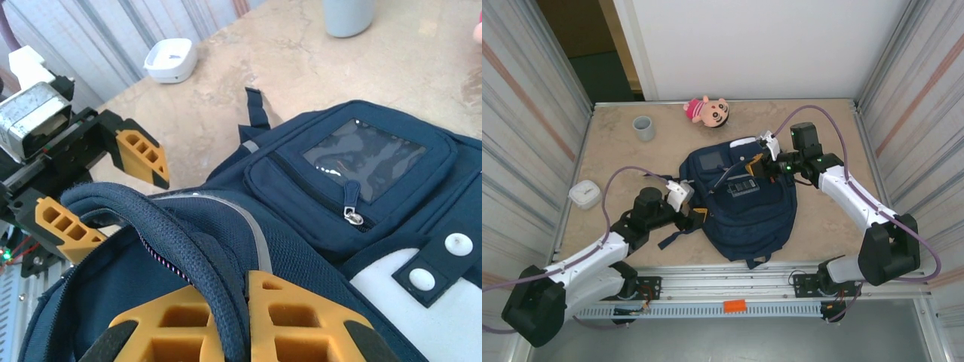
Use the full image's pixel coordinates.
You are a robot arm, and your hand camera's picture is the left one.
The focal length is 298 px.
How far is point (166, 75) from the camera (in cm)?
57.6
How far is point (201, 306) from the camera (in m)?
0.071
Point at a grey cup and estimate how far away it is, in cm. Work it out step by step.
Location: (347, 17)
Edges: (324, 18), (372, 18)
Apparent span = 372 - 324 = 48 px
Actual span ~ 7.3 cm
Distance = focal length * actual span / apparent span = 298 * 7.3 / 48 = 45.3 cm
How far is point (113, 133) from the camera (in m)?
0.266
